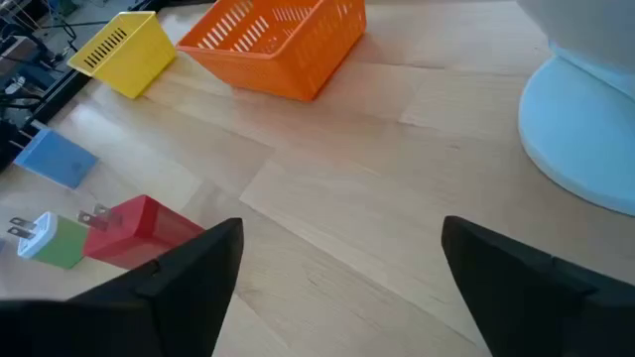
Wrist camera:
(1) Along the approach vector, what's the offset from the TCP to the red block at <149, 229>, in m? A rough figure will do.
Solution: Roughly 0.06 meters.
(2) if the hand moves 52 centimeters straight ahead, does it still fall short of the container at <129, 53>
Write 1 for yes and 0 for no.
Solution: 0
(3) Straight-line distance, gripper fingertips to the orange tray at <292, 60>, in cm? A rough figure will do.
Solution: Roughly 14 centimeters.
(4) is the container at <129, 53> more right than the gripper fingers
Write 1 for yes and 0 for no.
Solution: 0
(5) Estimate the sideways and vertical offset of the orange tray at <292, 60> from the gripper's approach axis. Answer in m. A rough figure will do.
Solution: Left by 0.03 meters / up by 0.05 meters.
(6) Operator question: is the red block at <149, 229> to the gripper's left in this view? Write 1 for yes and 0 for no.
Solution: 1
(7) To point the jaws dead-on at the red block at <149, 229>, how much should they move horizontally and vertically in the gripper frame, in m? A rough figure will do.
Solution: Left by 0.10 meters / down by 0.04 meters.
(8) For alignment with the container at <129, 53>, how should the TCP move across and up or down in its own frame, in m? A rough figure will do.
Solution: Left by 0.24 meters / up by 0.06 meters.
